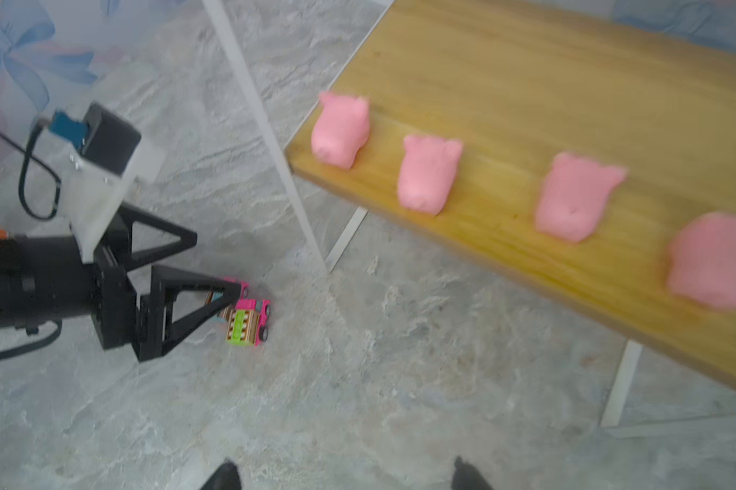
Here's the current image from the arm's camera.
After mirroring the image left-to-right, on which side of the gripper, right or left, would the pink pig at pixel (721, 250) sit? left
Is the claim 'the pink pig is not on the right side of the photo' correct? no
